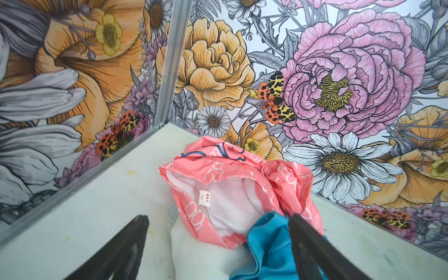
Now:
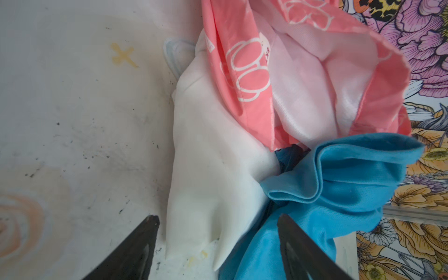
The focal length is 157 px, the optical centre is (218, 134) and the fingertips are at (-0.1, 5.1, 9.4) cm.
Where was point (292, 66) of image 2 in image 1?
[224, 194]
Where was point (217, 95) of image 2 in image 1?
[188, 230]
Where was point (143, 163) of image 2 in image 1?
out of view
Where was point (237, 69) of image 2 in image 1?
[190, 216]
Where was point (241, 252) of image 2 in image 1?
out of view
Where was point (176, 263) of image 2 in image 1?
out of view
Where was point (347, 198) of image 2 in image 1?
[281, 262]
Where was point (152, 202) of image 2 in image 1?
out of view
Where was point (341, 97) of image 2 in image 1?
[250, 199]
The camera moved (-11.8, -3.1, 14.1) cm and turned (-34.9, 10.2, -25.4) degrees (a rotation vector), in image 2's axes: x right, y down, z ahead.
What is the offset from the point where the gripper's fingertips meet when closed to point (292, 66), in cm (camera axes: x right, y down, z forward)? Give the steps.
In image 1: (224, 194)
Lens distortion: small
Without the rotation = (224, 194) rotated by (34.9, -10.2, 25.4) degrees = (192, 88)
Parallax in x = 192 - 292 = -100 px
Pixels from centre = 192 - 218 = -26 px
Depth = (focal length × move right - pixels from centre × move ahead) / parallax = (157 × (-11.8) - (-26) × 14.1) / (-100) = (-1852.6 - (-366.6)) / (-100) = -1486 / (-100) = 14.9 cm
Right of the camera ≈ 6.9 cm
Down from the camera ≈ -6.0 cm
From the fingertips = (right, down, depth) - fingertips = (6.9, -6.0, 14.9) - (-0.1, 5.1, 9.4) = (7.0, -11.1, 5.5) cm
Between the fingers? no
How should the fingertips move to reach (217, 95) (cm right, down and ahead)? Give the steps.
In image 1: (188, 230)
Lens distortion: small, but non-square pixels can throw off triangulation
Estimated depth ≈ 13.2 cm
Right of the camera ≈ -0.1 cm
Down from the camera ≈ -3.1 cm
From the fingertips = (right, down, depth) - fingertips = (-0.1, -3.1, 13.2) - (-0.1, 5.1, 9.4) = (0.0, -8.2, 3.8) cm
Between the fingers? no
